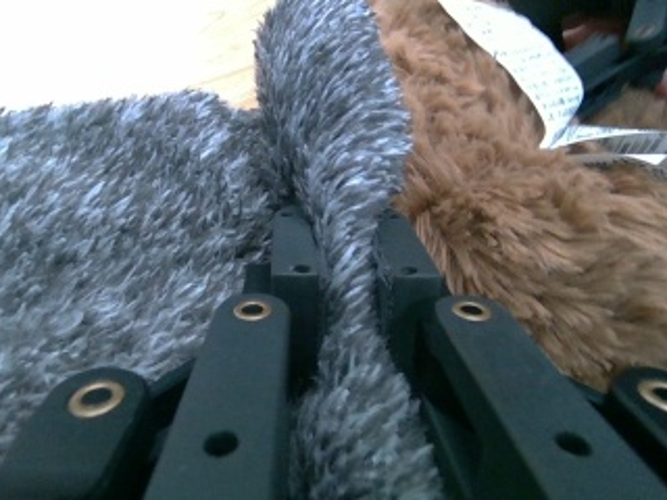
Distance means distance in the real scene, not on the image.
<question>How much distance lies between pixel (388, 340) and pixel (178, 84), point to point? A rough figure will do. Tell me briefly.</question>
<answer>It's about 27 centimetres.</answer>
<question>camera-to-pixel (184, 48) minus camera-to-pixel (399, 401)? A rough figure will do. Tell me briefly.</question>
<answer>24 centimetres more distance.</answer>
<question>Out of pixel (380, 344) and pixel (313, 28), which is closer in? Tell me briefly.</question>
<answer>The nearer one is pixel (380, 344).</answer>
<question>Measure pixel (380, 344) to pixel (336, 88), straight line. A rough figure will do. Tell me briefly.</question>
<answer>Looks like 7 centimetres.</answer>
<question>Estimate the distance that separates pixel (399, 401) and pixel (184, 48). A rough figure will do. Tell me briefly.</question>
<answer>Straight line: 32 centimetres.</answer>
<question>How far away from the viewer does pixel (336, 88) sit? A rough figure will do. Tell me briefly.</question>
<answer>It's about 12 centimetres away.</answer>
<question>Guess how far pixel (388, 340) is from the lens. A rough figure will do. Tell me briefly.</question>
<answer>Depth: 9 centimetres.</answer>
